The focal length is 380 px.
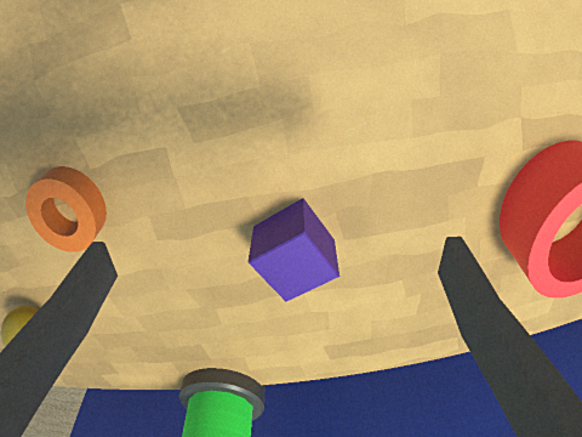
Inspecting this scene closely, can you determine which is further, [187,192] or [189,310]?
[189,310]

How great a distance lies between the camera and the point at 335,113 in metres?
0.210

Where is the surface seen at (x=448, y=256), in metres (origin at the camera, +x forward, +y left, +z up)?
(0.102, -0.045, -0.011)

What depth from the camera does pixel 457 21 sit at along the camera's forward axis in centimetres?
17.7

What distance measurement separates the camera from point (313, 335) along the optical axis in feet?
1.031

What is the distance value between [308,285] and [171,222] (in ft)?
0.341

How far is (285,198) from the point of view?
0.241m

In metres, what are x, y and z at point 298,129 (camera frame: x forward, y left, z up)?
(0.216, -0.004, 0.052)

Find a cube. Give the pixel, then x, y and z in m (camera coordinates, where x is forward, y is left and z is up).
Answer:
(294,251), at (0.214, -0.002, -0.019)

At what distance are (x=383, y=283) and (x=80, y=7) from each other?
282 mm

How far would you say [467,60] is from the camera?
18.9 centimetres

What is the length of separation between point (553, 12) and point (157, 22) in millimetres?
236

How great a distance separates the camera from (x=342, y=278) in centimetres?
27.8

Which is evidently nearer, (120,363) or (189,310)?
(189,310)

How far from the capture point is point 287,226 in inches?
8.79

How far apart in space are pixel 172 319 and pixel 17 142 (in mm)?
192

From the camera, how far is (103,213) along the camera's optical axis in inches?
9.56

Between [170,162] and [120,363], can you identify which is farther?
[120,363]
